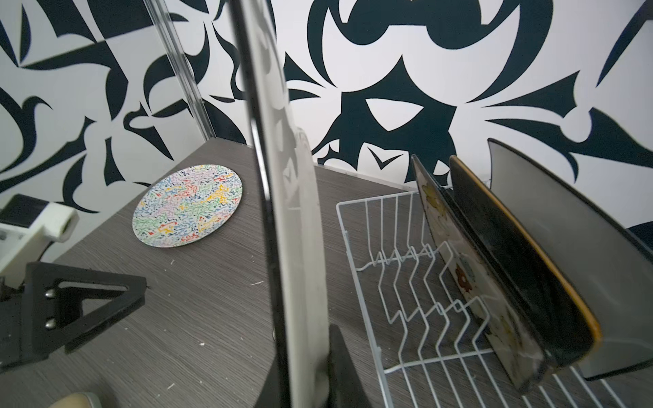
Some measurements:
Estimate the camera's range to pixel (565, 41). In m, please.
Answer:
0.319 m.
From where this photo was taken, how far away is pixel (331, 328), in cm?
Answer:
8.7 cm.
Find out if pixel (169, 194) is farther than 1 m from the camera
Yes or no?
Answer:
No.
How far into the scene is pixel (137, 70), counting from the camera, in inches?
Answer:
22.8 in.
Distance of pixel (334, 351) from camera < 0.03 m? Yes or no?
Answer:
No.
